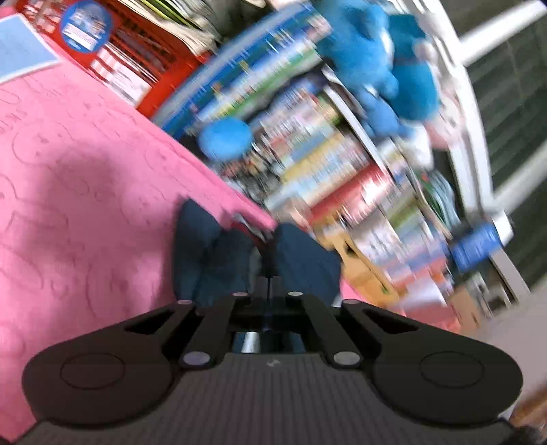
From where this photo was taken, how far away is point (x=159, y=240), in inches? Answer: 8.9 in.
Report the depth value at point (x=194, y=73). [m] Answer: Close to 0.288 m.
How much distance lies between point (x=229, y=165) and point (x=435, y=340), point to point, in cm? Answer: Straight line: 40.8 cm.
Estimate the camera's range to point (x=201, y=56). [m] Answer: Looks like 0.266 m.
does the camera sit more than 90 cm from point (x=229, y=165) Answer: no
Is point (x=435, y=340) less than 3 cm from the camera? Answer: no
